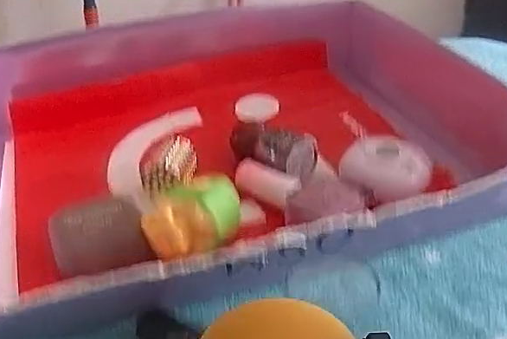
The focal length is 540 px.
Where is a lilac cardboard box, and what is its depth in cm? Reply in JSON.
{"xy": [474, 127], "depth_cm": 31.3}
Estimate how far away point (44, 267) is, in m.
0.25
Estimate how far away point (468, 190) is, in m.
0.25
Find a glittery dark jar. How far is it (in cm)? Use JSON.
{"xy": [281, 150], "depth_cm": 29.9}
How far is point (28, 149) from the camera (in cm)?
33.7
